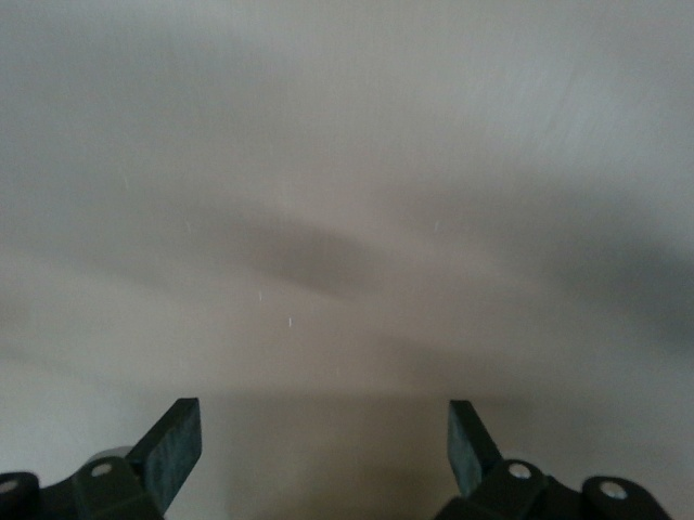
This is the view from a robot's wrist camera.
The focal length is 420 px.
Does the surface at <86, 128> fall at a range of less than 500 mm from the camera? Yes or no?
Yes
Measure the surface at <121, 401> to the surface at <676, 141>, straight line. (in mm)
384
Tell me if the surface at <121, 401> is nearer to the camera than 200 mm. Yes or no?
No
